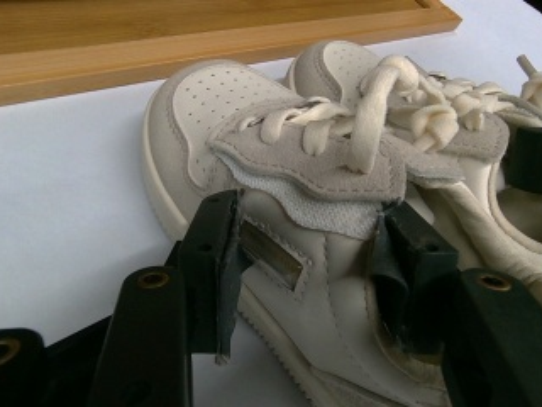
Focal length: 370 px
Q1. So which is further, the spot at pixel [127, 272] or the spot at pixel [439, 324]?
A1. the spot at pixel [127, 272]

Q2. So which is further, the spot at pixel [110, 170] or the spot at pixel [7, 323]?
A2. the spot at pixel [110, 170]

Q3. So which is further, the spot at pixel [273, 275] or the spot at pixel [124, 200]?
A3. the spot at pixel [124, 200]

